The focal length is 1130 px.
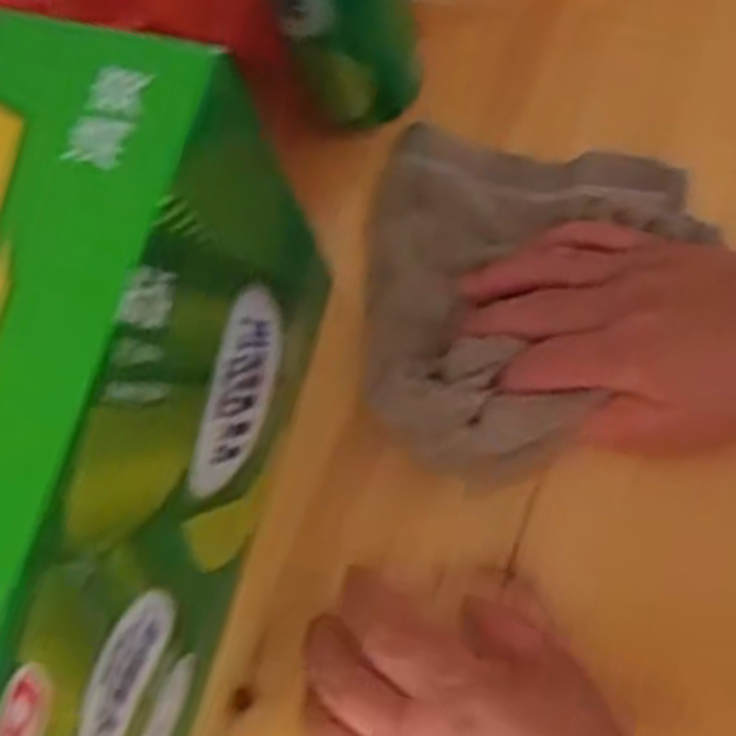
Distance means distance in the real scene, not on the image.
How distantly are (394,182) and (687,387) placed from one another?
0.17 m

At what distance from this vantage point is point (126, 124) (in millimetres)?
348

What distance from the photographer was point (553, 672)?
433 millimetres

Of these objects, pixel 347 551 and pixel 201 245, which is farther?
pixel 347 551

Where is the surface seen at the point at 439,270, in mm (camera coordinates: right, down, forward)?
(34, -46, 527)

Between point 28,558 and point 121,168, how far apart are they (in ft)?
0.38

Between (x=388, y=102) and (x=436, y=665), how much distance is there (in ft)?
0.90

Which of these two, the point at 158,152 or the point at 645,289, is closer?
the point at 158,152

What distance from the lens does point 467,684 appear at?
41.6 cm

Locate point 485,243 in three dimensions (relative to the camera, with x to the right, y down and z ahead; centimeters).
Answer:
(5.6, -5.9, 52.9)

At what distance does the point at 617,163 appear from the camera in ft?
1.75

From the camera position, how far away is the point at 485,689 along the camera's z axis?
0.41 meters

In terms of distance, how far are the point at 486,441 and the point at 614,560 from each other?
8.0 centimetres

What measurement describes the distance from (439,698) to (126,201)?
0.21m

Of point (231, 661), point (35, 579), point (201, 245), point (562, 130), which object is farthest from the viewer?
point (562, 130)

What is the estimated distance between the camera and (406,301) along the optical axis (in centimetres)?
52.4

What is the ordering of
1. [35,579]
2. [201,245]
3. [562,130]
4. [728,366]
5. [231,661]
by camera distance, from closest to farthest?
1. [35,579]
2. [201,245]
3. [728,366]
4. [231,661]
5. [562,130]

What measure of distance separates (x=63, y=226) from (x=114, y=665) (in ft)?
0.50

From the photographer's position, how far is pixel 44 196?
1.119 feet

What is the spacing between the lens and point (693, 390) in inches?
18.56

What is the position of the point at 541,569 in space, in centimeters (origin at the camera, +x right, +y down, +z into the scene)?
(7.7, 8.7, 49.8)

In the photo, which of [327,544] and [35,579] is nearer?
[35,579]

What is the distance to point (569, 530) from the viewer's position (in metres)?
0.50
